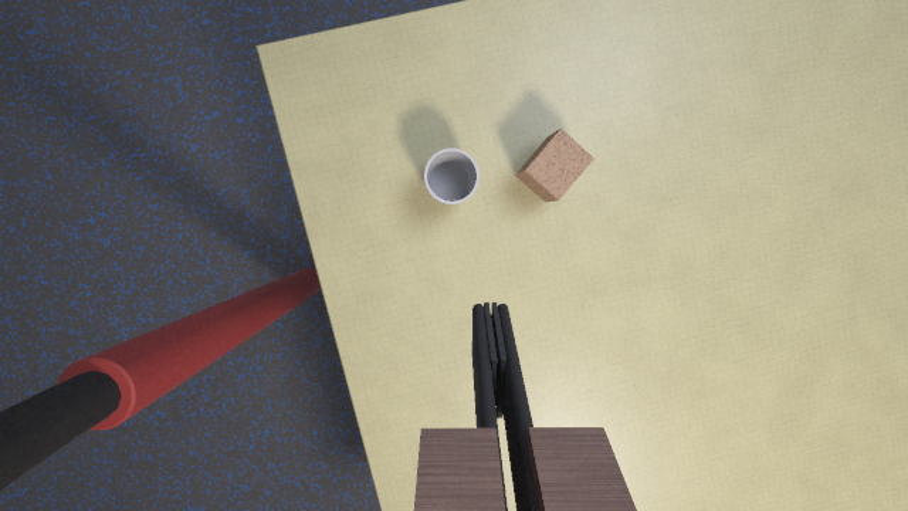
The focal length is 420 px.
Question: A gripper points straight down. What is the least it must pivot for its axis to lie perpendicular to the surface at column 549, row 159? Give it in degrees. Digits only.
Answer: 0

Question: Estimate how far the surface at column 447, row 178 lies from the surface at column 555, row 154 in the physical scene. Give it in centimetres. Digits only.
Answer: 13.0

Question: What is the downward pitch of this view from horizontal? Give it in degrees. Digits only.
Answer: 84

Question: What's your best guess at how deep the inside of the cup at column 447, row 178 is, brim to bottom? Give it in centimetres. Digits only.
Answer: 5.5

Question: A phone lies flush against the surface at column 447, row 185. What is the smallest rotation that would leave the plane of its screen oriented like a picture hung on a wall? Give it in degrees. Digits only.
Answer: 90

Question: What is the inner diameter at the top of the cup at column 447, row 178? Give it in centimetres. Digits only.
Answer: 5.4

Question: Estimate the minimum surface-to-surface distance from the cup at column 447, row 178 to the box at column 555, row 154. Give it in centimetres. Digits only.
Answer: 5.1

